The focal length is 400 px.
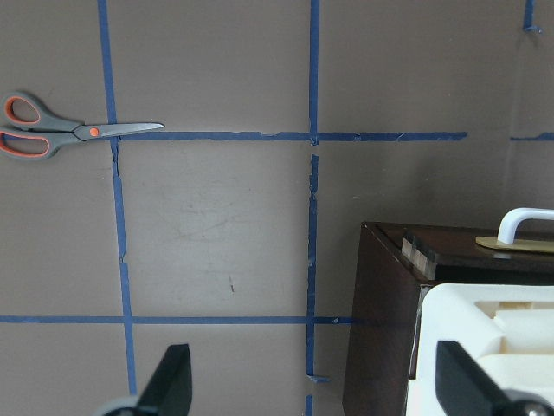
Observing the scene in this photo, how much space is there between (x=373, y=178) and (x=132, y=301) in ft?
1.138

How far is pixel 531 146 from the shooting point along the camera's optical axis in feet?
1.594

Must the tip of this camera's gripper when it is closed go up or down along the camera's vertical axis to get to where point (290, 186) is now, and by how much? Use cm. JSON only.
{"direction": "up", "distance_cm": 8.6}

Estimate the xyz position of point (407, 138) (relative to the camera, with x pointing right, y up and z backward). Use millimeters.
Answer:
(154, 86, -483)

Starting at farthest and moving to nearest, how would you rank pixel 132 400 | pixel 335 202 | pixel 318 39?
1. pixel 132 400
2. pixel 335 202
3. pixel 318 39

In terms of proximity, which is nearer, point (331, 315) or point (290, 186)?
point (290, 186)

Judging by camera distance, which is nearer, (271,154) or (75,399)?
(271,154)

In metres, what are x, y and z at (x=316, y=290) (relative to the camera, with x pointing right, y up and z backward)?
(0.048, -0.106, -0.522)

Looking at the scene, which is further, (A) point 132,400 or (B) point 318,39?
(A) point 132,400

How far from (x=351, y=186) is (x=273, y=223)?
10.8 centimetres

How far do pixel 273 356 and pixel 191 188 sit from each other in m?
0.249

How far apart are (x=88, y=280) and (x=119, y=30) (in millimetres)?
308

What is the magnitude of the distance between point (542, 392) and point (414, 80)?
1.172 ft

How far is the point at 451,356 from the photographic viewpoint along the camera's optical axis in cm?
13.2

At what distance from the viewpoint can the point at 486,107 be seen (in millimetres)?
476

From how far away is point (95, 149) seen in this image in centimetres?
48.5

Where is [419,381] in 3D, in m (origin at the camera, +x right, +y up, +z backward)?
(0.105, -0.129, -0.300)

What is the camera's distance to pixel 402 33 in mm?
459

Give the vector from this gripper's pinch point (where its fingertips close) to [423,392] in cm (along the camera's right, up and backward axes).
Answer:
(9.3, -7.6, -13.3)

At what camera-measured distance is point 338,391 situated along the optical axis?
0.552 m

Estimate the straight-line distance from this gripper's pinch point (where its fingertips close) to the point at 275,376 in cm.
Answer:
42.3

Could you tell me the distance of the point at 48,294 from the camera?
1.714ft

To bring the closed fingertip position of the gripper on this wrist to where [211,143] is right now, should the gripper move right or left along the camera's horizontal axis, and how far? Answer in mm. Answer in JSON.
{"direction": "left", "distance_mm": 94}

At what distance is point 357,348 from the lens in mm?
483

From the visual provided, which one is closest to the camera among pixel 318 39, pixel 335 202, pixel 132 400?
pixel 318 39

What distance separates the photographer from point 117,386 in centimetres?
55.0

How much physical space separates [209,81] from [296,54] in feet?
0.349
